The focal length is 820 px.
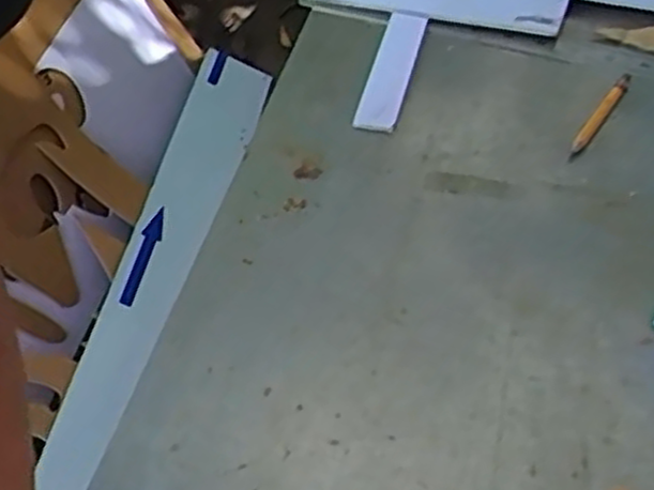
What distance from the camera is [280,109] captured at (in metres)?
0.572

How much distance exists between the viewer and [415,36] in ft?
2.017

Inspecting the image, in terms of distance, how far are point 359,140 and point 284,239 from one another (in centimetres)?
10.3

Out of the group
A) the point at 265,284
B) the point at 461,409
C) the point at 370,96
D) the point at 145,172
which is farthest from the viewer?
the point at 145,172

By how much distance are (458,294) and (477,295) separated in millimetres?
11

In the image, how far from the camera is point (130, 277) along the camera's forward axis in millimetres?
1369

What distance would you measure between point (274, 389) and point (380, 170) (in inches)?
7.05

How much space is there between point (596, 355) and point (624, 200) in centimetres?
12.5

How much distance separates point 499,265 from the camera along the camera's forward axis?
468mm

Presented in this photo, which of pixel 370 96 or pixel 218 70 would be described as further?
pixel 218 70

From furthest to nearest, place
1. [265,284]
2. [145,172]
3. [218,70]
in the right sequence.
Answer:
[218,70] → [145,172] → [265,284]

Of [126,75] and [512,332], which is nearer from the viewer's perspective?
[512,332]

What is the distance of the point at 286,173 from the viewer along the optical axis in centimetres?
51.8

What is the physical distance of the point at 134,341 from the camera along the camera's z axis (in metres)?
1.350

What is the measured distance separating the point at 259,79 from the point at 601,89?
125.2 cm

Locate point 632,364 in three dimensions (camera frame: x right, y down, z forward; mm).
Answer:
(157, 61, 421)

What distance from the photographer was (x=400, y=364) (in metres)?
0.428

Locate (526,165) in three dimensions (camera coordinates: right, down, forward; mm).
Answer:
(126, -50, 518)

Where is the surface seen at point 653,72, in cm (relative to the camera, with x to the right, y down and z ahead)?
(23.4, -12.4, 58.8)

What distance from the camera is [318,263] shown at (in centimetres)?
47.7

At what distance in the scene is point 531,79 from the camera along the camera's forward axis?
58.5 centimetres

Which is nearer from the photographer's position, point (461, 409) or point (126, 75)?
point (461, 409)

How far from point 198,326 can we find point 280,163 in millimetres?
131
